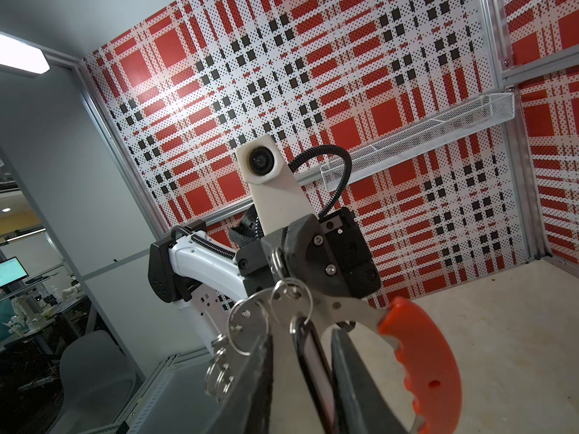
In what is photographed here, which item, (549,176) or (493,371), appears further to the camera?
(549,176)

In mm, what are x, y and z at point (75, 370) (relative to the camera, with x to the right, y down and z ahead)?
(-958, 643, 1156)

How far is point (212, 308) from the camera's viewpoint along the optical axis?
0.455 m

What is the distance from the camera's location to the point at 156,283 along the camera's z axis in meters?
0.424

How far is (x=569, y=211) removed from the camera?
548 millimetres

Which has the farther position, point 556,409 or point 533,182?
point 533,182

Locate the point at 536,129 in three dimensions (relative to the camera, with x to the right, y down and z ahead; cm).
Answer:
(59.8, -19.9, 55.3)

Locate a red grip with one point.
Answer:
(423, 368)

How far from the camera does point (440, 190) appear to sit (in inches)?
26.46

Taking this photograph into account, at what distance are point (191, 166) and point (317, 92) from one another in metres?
0.421

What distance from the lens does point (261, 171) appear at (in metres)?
0.198

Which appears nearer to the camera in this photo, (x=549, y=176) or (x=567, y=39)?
(x=567, y=39)

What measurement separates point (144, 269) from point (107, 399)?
2.248 feet

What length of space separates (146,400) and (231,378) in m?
0.804

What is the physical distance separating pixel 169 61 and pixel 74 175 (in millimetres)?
475

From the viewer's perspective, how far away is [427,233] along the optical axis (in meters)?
0.709

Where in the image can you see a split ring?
(275,263)

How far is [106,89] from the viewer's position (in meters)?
0.716

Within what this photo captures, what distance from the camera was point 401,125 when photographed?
2.102ft
